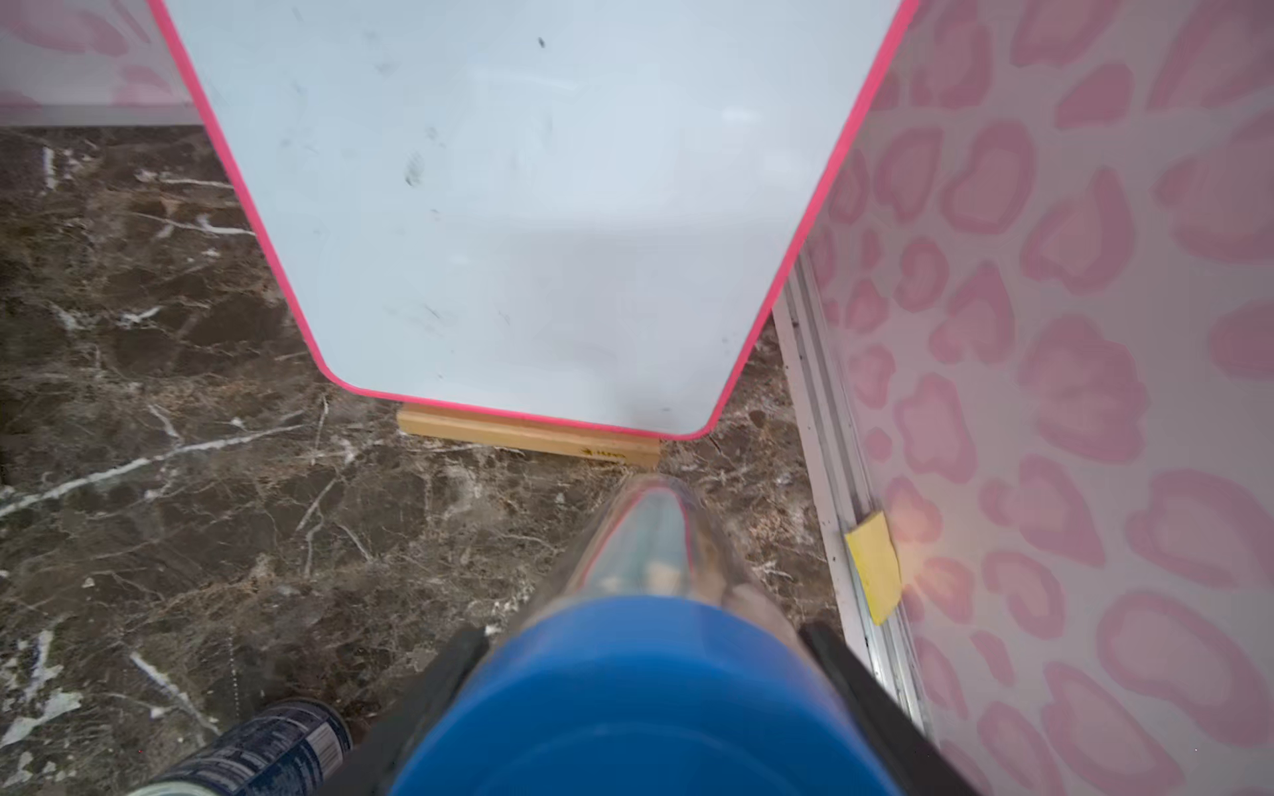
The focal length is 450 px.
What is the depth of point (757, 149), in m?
0.20
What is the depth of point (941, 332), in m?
0.38
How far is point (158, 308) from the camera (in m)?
0.36
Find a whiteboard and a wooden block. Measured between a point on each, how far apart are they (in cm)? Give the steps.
Whiteboard: at (533, 186), depth ≈ 21.0 cm
Wooden block: at (426, 421), depth ≈ 31.7 cm
Difference across the image ≈ 14.7 cm
Depth difference = 31.7 - 21.0 = 10.7 cm
Straight-line distance = √(difference across the image² + depth difference²) = √(14.7² + 10.7²) = 18.2 cm
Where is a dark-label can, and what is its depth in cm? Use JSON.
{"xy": [285, 750], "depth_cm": 25.9}
